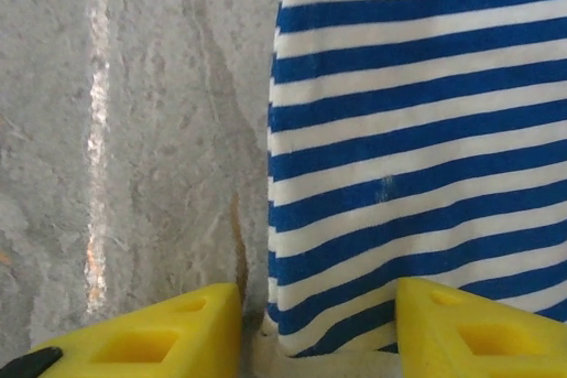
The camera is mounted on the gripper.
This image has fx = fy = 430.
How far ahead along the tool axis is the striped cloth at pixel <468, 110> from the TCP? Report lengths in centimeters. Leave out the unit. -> 2.0
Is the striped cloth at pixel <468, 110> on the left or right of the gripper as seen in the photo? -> right
